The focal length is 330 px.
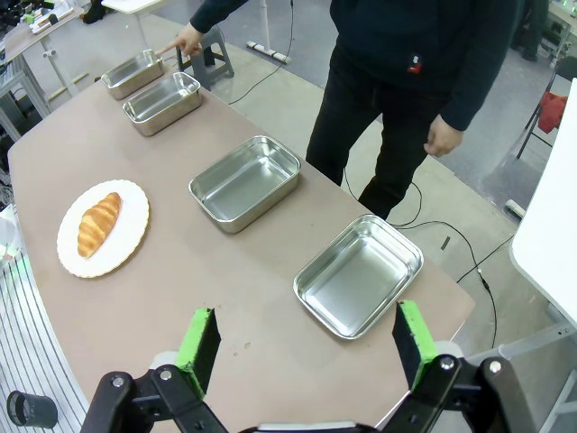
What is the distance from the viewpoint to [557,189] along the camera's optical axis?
58.5 centimetres

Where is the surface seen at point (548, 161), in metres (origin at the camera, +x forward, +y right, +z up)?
(0.633, 0.661, 0.155)

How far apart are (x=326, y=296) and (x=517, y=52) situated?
373.2cm

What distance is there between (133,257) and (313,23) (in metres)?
3.008

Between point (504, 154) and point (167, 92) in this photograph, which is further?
point (504, 154)

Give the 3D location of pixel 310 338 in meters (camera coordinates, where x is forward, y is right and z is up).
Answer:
(0.467, 0.032, -0.173)

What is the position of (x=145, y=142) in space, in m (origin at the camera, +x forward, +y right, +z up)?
(0.706, -0.340, 0.189)

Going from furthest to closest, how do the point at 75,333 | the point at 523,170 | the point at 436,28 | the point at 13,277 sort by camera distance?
1. the point at 523,170
2. the point at 13,277
3. the point at 436,28
4. the point at 75,333

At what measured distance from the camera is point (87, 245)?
53.5cm

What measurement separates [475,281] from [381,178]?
0.758 metres

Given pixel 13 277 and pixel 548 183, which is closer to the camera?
pixel 548 183

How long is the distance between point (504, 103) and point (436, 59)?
2.151 meters

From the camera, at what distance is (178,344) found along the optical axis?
0.468 m

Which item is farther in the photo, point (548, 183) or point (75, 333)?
point (548, 183)

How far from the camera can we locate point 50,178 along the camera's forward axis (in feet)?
2.225

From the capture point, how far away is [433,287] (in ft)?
1.621

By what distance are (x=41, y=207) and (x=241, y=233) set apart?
0.527 meters

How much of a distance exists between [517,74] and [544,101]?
4.099 feet

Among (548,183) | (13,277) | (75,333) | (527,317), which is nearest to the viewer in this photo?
(75,333)

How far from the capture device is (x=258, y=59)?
2.444 meters

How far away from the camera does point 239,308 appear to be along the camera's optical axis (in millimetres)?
497

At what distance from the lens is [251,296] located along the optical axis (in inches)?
19.93

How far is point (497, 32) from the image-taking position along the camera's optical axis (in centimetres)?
43.6
